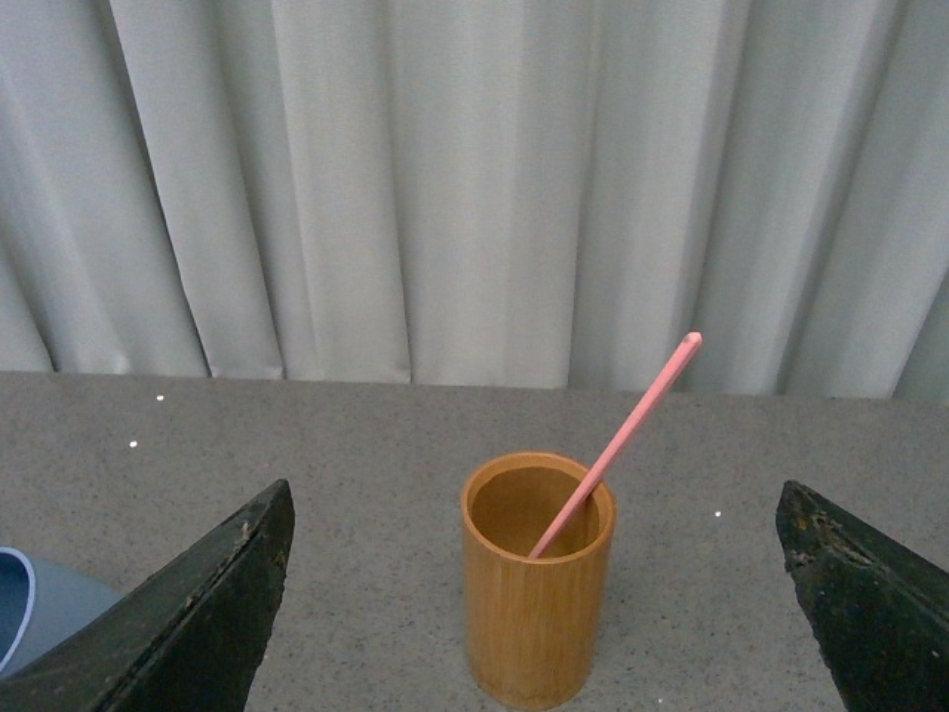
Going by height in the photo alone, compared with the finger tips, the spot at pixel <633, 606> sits lower.
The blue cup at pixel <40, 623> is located 0.286 meters from the end effector's fingertips.
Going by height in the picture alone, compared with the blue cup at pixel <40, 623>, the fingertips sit higher.
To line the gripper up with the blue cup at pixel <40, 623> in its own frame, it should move 0.209 meters to the left and 0.169 meters down.
